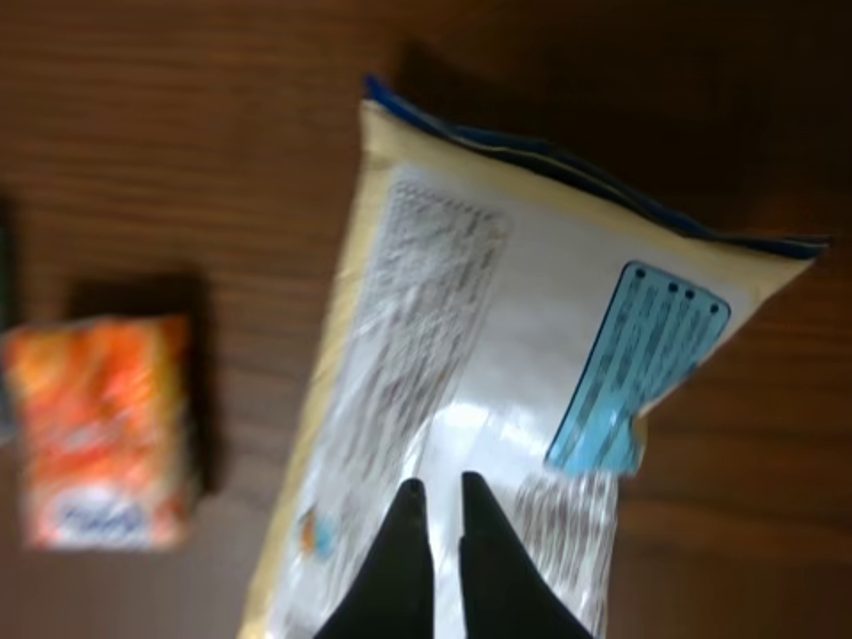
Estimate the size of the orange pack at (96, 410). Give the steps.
Physical size ≈ 7.4 cm
Edge pixels: (93, 322), (101, 547)
Size in the image = sqrt((101 - 93)^2 + (547 - 322)^2) = 225 px
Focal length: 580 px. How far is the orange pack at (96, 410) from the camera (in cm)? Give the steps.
Depth = focal length * physical size / size in the image = 580 * 7.4 / 225 = 19.1 cm
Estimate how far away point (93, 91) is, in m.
0.198
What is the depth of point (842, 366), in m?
0.199
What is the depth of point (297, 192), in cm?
19.9
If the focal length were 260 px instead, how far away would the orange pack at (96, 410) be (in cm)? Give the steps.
Depth = focal length * physical size / size in the image = 260 * 7.4 / 225 = 8.6 cm
